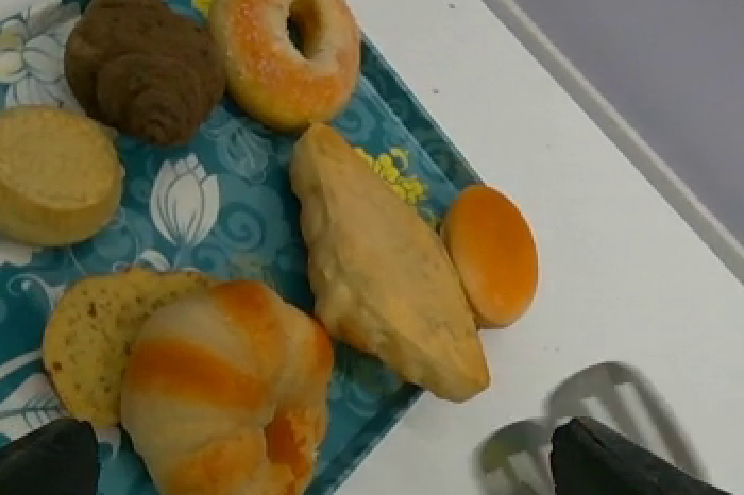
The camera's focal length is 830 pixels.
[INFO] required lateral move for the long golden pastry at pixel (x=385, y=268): right
